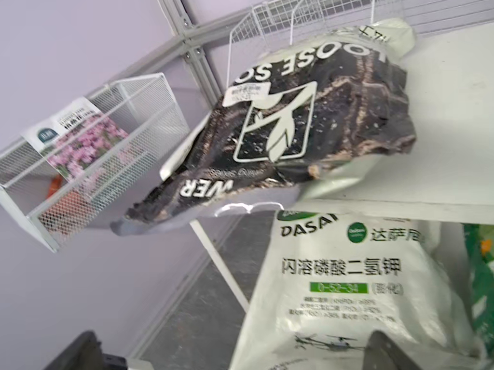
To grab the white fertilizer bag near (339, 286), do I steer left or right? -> Right.
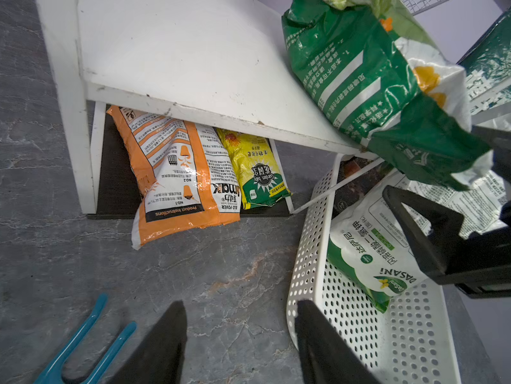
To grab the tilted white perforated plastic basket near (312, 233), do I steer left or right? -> Right.
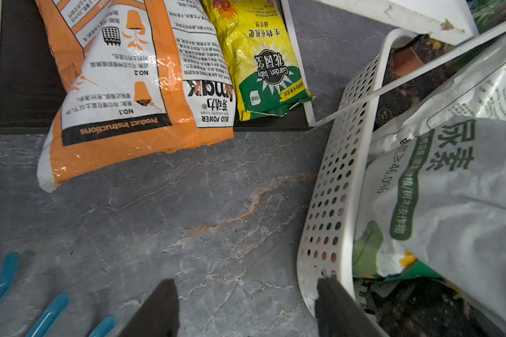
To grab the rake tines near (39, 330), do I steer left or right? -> Left.
